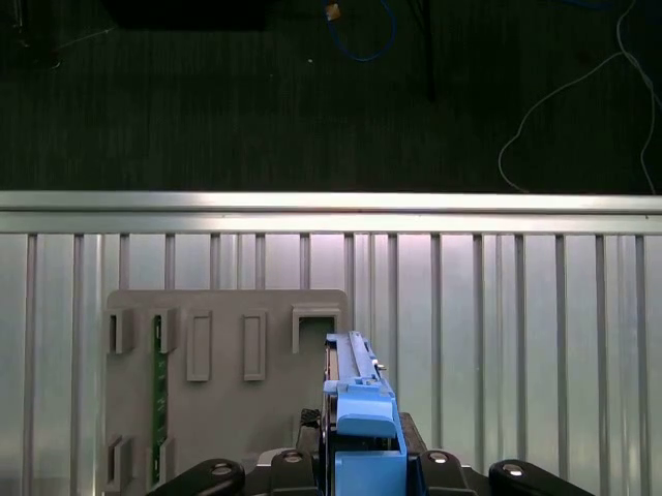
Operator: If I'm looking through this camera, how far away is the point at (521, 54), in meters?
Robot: 1.241 meters
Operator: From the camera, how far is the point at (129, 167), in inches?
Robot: 45.5 inches
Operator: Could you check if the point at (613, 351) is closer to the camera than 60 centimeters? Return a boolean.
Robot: true
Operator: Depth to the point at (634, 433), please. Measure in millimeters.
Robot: 383 millimeters
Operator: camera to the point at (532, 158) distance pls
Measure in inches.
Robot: 48.5 inches
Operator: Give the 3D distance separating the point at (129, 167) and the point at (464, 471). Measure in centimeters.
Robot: 124.9 centimeters
